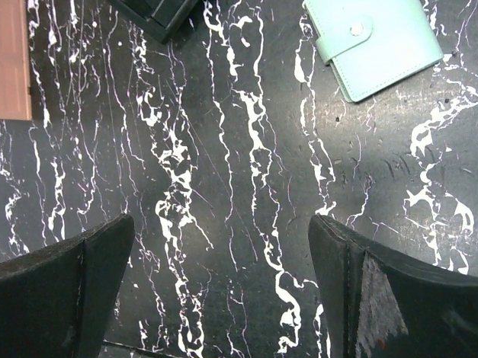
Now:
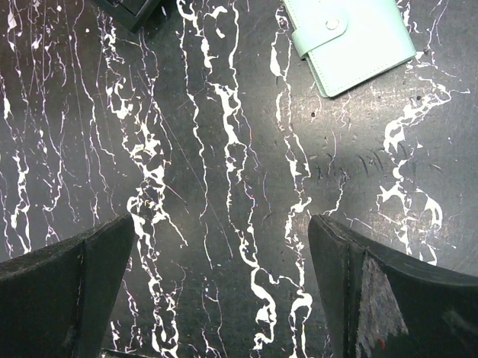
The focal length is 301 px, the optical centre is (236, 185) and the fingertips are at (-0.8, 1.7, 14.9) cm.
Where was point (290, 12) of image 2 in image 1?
[314, 20]
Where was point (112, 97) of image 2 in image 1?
[142, 105]
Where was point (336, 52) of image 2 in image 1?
[360, 58]
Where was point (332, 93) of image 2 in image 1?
[356, 98]
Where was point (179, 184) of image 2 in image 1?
[205, 189]
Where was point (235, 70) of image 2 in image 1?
[260, 77]
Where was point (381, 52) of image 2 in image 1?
[407, 56]
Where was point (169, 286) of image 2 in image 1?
[195, 287]
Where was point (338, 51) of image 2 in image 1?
[363, 56]
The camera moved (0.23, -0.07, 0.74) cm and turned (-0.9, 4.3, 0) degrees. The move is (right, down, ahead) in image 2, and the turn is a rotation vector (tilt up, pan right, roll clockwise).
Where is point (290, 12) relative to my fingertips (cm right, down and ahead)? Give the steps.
Match in image 1: (314, 20)
Lens distortion: small
With the camera's turn undone = (314, 20) rotated by (0.9, -4.3, 0) degrees = (291, 17)
Shift in y = 17 - 12 = 5 px, too small to triangulate
Depth by eye ≈ 25.4 cm
Right of the camera ≈ 4.6 cm
Down from the camera ≈ -14.8 cm
From the fingertips = (right, down, depth) - fingertips = (4.6, -14.8, 25.4) - (-0.8, 1.7, 14.9) = (5.4, -16.5, 10.5) cm
Between the fingers? no
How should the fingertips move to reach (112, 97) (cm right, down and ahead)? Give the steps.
Match in image 1: (142, 105)
Lens distortion: small
With the camera's turn undone = (142, 105) rotated by (0.9, -4.3, 0) degrees = (116, 98)
Shift in x = 116 - 112 = 4 px, too small to triangulate
Depth by eye ≈ 34.6 cm
Right of the camera ≈ -14.4 cm
Down from the camera ≈ -10.3 cm
From the fingertips = (right, down, depth) - fingertips = (-14.4, -10.3, 34.6) - (-0.8, 1.7, 14.9) = (-13.6, -12.0, 19.7) cm
Between the fingers? no
